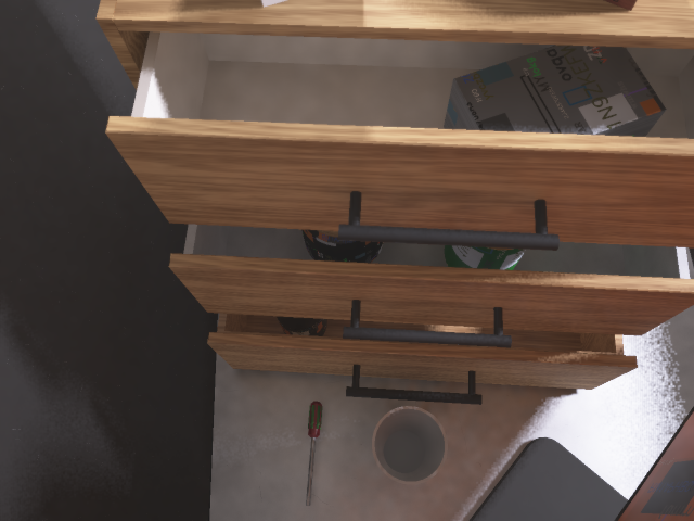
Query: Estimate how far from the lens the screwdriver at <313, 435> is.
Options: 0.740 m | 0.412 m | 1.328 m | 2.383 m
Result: 0.740 m
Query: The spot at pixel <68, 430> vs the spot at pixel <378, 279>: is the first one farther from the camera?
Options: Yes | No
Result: Yes
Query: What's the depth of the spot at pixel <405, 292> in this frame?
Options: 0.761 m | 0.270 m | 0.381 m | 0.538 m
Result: 0.538 m
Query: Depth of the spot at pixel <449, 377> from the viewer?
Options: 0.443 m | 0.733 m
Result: 0.733 m
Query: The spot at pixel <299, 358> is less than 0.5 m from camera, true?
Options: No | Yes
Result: No
